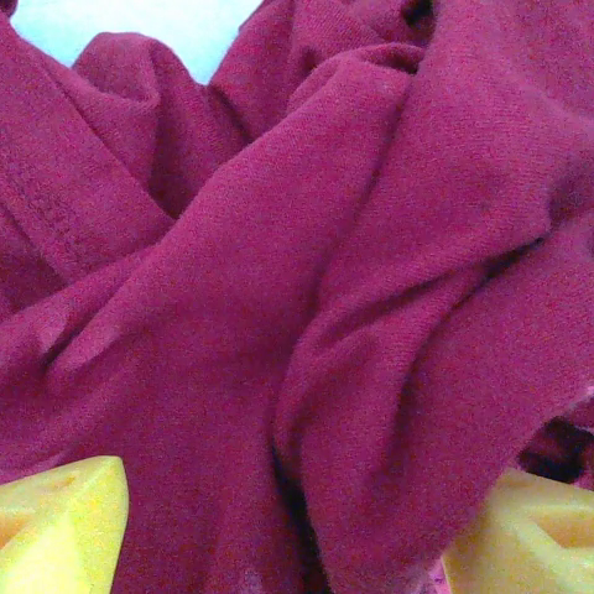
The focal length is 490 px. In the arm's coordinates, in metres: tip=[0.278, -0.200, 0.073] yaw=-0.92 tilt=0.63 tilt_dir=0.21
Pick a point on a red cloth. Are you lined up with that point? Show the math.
Red cloth: at (264, 279)
Where the gripper would land if lowered vertically: (279, 482)
Error right in the picture ≈ -0.002 m
Error up in the picture ≈ 0.040 m
Picture right, in the arm's axes = (cos(yaw), sin(yaw)) = (cos(-0.92), sin(-0.92)) = (0.606, -0.796)
Picture up, in the arm's axes = (-sin(yaw), cos(yaw)) = (0.796, 0.606)
Move = error right × picture right + error up × picture up = -0.002 × (0.606, -0.796) + 0.040 × (0.796, 0.606) = (0.031, 0.026) m
Goal = tip + move = (0.278, -0.200) + (0.031, 0.026) = (0.309, -0.174) m
Distance to move = √(0.031² + 0.026²) = 0.040 m
Lined up (within 0.02 m)? 0.040 ≥ 0.02, so no
